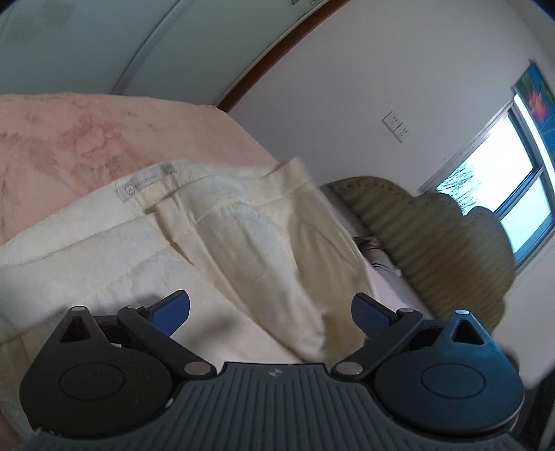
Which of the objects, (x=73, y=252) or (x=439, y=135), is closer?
(x=73, y=252)

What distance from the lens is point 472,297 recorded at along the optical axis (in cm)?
141.6

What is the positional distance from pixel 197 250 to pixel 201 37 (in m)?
0.867

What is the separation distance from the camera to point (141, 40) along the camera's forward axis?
487 mm

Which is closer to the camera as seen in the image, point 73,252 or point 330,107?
point 73,252

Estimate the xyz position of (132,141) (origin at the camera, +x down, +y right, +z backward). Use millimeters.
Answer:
(-104, -160, -244)

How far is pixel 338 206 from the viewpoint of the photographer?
56.92 inches

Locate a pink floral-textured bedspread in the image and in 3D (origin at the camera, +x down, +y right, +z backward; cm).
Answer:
(69, 139), at (-8.5, -18.3, -16.5)

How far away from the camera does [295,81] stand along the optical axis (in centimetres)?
124.1

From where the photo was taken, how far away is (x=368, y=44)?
1.080 metres

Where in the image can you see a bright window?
(513, 194)

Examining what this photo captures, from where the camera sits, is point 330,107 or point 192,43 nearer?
point 192,43

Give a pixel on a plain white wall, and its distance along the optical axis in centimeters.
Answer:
(347, 104), 123.7 centimeters

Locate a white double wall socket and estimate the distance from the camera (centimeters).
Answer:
(395,127), 122.9 centimeters

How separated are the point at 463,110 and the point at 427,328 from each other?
5.382ft

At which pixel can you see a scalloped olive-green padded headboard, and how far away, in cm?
(434, 236), 135.9 cm

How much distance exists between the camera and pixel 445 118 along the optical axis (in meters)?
1.140

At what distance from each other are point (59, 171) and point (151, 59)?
702mm

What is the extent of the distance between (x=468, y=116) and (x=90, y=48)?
5.742ft

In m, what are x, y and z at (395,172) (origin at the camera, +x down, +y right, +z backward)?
(-0.345, 0.663, -1.306)

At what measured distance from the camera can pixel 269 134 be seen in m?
1.369

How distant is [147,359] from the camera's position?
60 mm
